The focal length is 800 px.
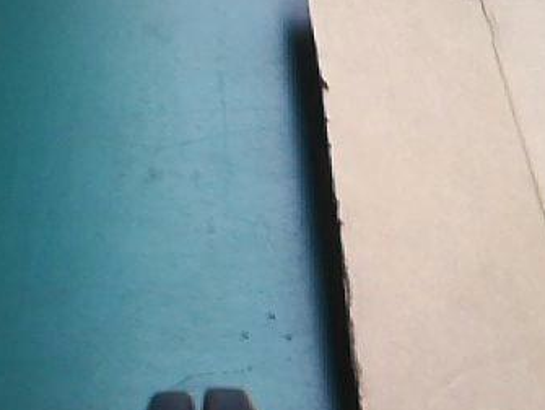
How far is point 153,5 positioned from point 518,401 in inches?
9.74

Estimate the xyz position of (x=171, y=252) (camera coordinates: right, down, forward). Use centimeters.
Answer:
(-4.1, 1.9, 32.3)

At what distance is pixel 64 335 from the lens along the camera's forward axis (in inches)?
11.55

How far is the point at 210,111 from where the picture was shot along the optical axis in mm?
371

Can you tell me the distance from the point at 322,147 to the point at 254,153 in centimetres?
3.3

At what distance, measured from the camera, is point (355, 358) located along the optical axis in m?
0.306

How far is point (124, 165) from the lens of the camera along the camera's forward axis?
344mm

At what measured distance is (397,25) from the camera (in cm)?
42.8

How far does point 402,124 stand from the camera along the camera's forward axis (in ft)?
1.273

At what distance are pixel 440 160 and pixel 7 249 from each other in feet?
0.648

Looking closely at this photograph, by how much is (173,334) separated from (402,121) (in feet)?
0.520

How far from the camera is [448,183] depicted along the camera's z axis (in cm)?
37.3

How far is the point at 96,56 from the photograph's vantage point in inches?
14.82

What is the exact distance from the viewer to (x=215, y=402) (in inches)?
4.36

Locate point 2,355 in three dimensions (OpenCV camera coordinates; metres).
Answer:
(-0.098, 0.055, 0.284)

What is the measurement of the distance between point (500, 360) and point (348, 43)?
17.5cm

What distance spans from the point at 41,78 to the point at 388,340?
0.629 ft

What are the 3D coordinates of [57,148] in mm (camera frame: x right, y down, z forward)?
(-93, -24, 341)
